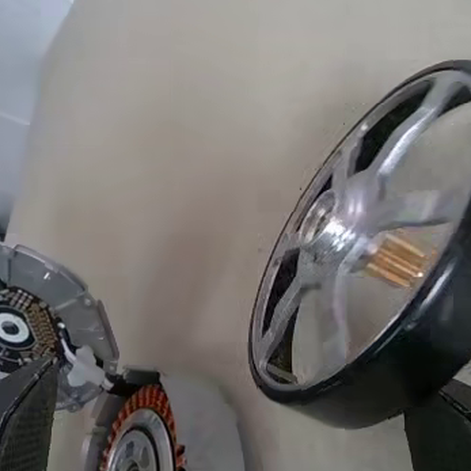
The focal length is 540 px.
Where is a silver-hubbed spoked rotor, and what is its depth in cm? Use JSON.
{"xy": [378, 213], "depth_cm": 10.4}
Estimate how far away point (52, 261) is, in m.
0.196
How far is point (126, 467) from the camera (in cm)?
20.3
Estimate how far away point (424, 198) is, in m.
0.089
